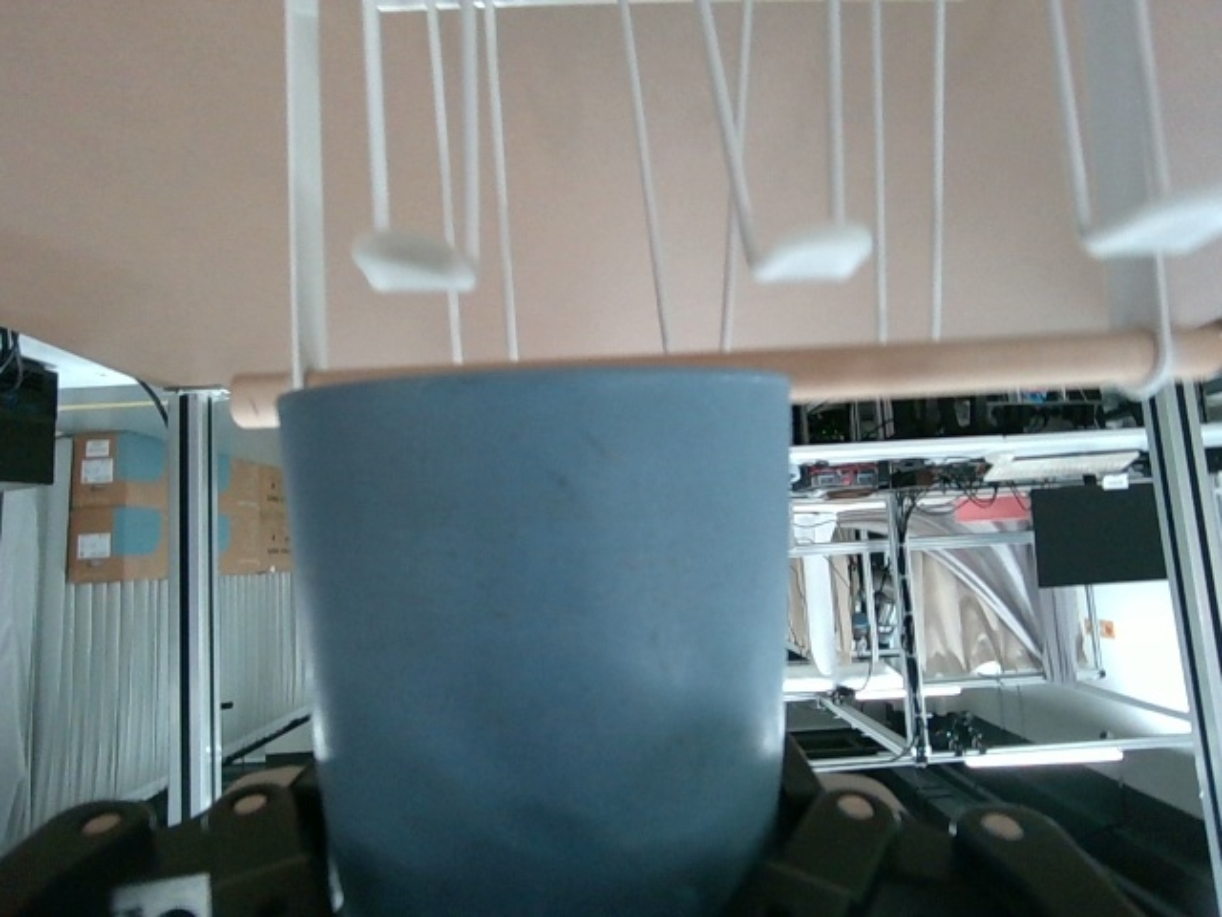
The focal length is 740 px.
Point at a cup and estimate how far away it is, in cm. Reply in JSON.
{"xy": [545, 631], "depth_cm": 9.3}
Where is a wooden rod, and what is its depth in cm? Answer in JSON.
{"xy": [953, 362], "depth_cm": 18.3}
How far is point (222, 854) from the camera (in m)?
0.10
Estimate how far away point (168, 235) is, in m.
0.47
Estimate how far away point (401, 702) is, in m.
0.10
